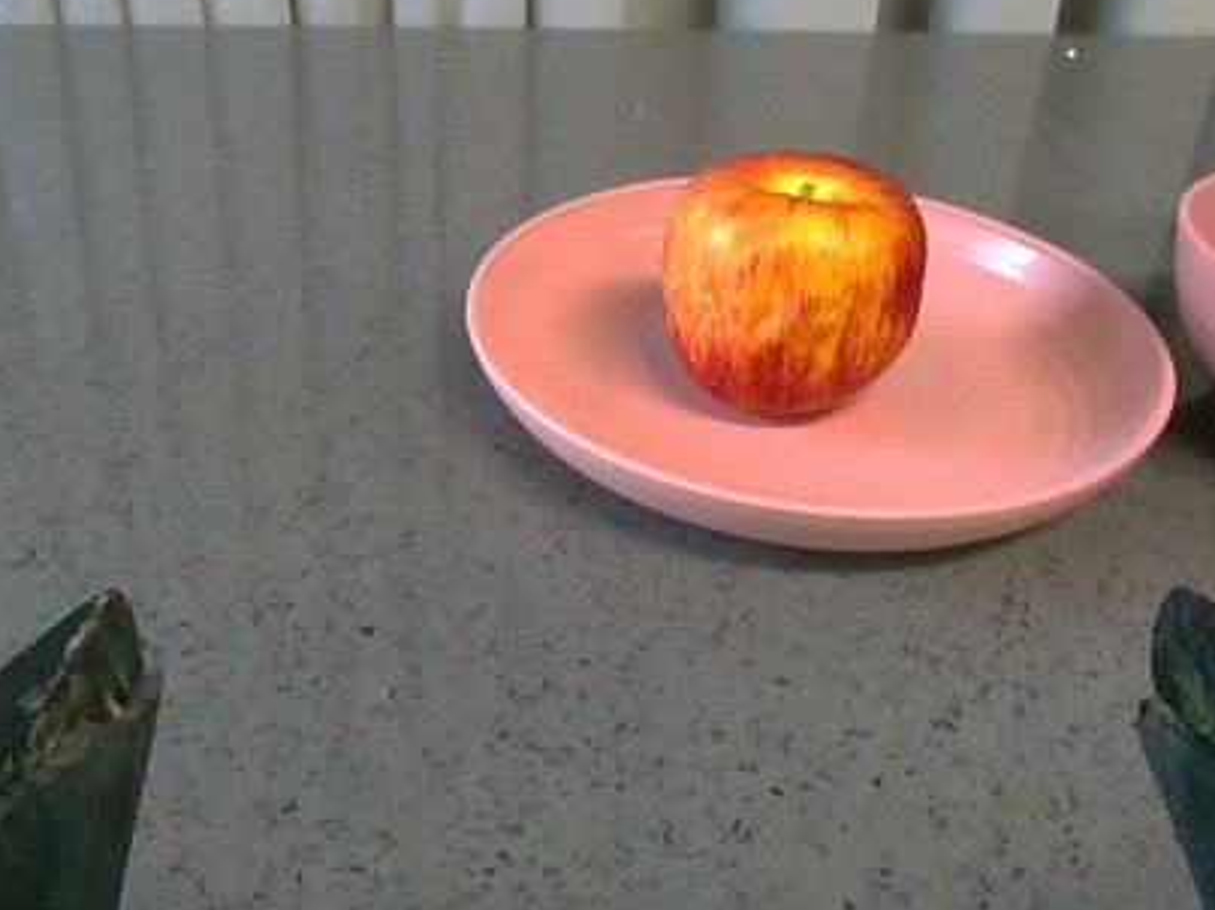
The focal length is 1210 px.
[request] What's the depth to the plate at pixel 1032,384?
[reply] 0.343 metres, roughly.
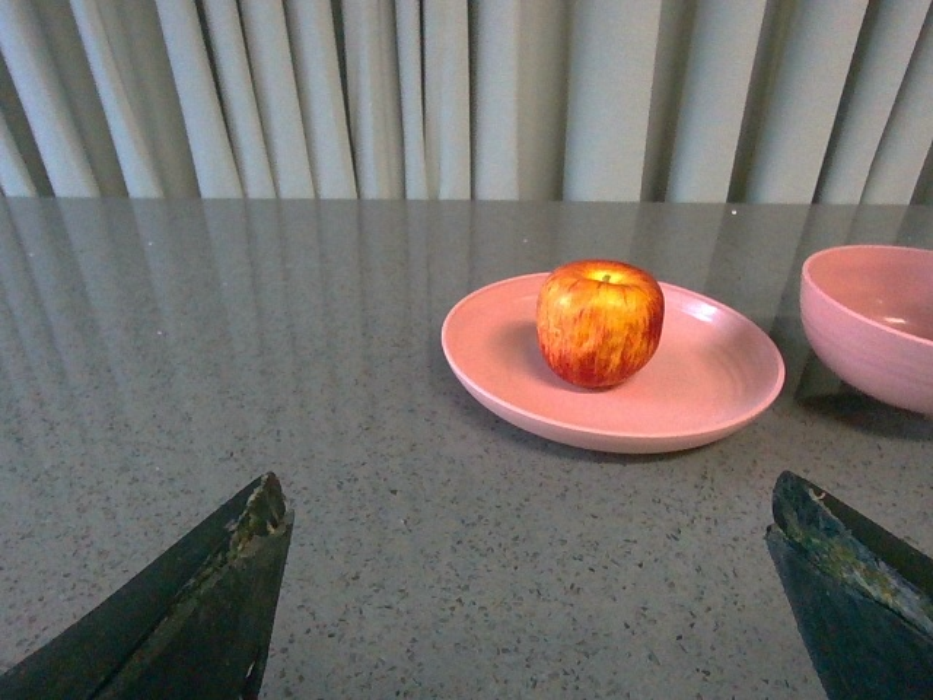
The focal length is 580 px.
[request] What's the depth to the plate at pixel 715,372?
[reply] 0.343 metres, roughly.
